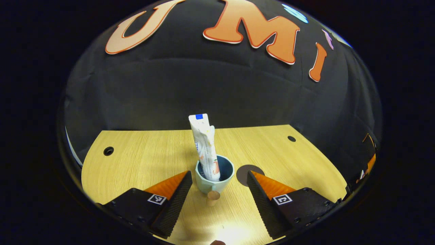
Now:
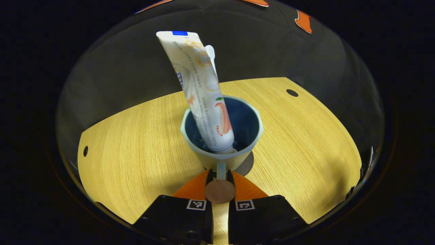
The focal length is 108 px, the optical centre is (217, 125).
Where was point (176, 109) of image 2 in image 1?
[192, 144]
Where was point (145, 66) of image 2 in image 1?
[175, 105]
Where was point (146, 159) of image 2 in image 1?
[164, 176]
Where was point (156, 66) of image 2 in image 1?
[183, 107]
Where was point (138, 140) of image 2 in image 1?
[158, 160]
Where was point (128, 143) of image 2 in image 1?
[149, 160]
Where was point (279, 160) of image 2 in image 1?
hidden
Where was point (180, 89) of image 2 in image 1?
hidden
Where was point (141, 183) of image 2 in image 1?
hidden
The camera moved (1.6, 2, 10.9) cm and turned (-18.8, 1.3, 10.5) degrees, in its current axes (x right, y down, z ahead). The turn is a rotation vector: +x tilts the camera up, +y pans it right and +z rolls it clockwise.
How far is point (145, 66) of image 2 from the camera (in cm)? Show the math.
Same point in image 1: (175, 105)
Lens distortion: too large to triangulate
Estimated depth ≈ 20.7 cm
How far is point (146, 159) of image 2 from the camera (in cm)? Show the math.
Same point in image 1: (164, 176)
Lens distortion: too large to triangulate
Estimated depth ≈ 18.6 cm
